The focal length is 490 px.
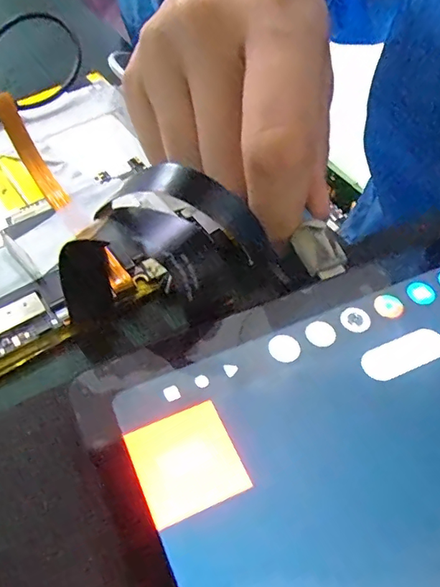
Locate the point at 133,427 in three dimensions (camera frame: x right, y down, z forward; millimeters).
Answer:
(-19, 29, 105)

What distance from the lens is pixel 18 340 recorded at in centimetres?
14.5

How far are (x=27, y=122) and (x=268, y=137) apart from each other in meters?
0.140

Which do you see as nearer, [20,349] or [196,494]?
[196,494]

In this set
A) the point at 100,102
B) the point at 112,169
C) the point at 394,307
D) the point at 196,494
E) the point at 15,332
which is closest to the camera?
the point at 196,494

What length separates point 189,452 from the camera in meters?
0.103

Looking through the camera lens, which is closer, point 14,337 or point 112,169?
point 14,337

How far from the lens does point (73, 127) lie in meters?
0.210

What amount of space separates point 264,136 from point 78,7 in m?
0.593

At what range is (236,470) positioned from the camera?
0.331 feet

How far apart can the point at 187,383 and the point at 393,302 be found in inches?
2.25

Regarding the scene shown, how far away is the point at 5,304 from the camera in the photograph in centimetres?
15.1

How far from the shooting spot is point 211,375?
113mm

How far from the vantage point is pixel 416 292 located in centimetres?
13.0

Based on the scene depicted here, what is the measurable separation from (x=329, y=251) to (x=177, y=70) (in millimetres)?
66

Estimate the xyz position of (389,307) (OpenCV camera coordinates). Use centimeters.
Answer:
(4.3, 0.4, 12.6)

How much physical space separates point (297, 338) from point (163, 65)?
84mm

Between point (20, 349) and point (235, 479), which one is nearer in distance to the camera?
point (235, 479)

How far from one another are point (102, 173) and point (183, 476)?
0.130 metres

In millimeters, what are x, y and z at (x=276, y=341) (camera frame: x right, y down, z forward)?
(14, 12, 119)

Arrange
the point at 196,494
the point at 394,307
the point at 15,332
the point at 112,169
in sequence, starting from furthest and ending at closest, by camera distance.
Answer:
the point at 112,169 > the point at 15,332 > the point at 394,307 > the point at 196,494

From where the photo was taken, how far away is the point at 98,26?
0.656m

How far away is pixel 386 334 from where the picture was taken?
0.122 meters
